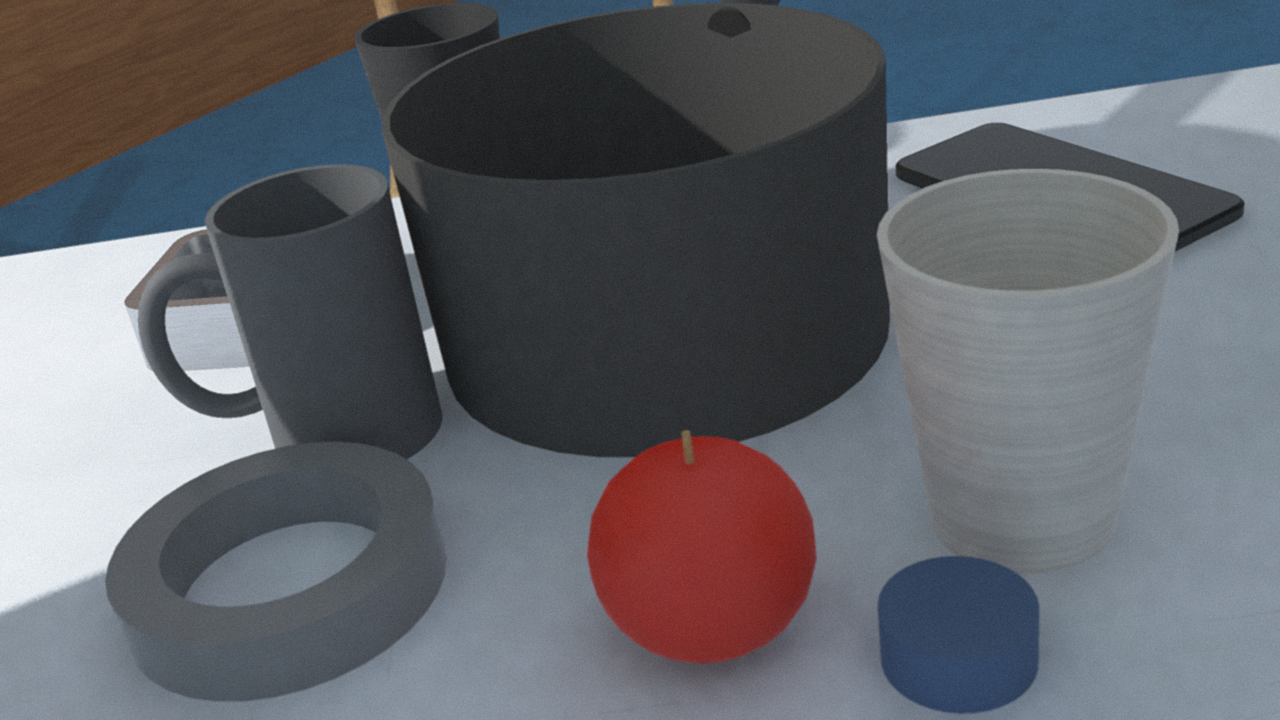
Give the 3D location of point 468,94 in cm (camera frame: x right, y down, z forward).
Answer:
(-7.6, -11.8, 62.6)

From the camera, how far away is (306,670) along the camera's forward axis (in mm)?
443

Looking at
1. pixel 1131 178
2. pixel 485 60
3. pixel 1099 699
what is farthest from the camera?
pixel 1131 178

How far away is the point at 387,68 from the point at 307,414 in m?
0.197

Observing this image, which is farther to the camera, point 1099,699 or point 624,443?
point 624,443

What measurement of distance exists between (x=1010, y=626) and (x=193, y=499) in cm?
28.7

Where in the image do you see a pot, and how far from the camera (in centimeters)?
(654, 258), 49.0 centimeters

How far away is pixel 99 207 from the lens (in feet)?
10.335

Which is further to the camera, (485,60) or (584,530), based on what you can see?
(485,60)

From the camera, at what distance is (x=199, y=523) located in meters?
0.503

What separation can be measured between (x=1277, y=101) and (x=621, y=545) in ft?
1.711

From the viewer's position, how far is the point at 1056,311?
0.388 metres

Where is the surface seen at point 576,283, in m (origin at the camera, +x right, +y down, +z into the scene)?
(-0.022, -0.027, 0.499)

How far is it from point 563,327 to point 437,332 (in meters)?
0.087

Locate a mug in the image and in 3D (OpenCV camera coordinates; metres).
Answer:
[310,312], at (-0.120, -0.017, 0.513)

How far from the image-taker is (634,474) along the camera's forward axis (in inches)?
16.46

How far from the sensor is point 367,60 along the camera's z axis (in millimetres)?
662

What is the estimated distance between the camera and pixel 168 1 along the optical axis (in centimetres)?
347.1

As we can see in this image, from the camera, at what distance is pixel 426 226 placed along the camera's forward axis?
530mm
